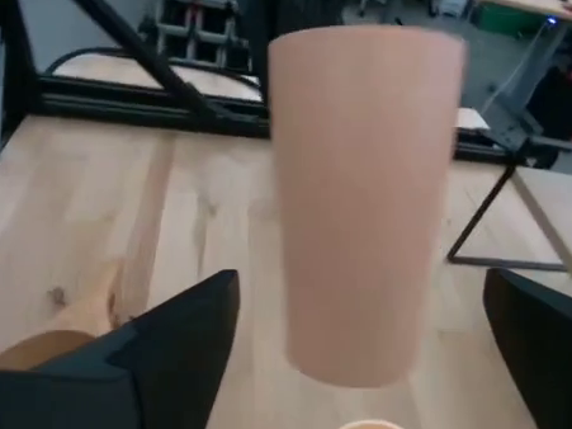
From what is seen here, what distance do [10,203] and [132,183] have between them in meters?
0.117

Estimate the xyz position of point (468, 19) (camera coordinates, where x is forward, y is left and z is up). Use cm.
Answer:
(367.1, -170.6, 182.0)

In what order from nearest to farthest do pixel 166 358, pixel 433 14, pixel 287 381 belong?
pixel 166 358 → pixel 287 381 → pixel 433 14

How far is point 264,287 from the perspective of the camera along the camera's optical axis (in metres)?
0.414

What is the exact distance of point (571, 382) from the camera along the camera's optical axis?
0.069 meters

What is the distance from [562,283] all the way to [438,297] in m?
0.190

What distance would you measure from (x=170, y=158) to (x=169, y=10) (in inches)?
72.90

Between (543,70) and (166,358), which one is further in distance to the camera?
(543,70)

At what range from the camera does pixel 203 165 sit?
21.06 inches

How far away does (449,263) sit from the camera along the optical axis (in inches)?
18.97

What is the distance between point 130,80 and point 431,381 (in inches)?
22.39

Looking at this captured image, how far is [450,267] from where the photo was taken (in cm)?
47.7

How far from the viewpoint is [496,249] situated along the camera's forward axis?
0.513 meters

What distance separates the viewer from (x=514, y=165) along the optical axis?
15.05 inches

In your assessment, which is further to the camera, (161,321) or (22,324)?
(22,324)

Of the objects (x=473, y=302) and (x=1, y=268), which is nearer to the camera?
(x=1, y=268)

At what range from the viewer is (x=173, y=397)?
0.235ft

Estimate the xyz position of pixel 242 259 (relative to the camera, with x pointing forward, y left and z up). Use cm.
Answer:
(43.6, 4.4, -4.7)

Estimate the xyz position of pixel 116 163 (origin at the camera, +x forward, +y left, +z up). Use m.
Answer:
(0.511, 0.203, 0.062)

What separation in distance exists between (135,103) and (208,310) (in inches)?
22.18

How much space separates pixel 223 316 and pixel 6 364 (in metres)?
0.255

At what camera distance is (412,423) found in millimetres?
337

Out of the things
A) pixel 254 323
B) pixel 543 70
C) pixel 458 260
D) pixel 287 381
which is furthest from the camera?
pixel 543 70
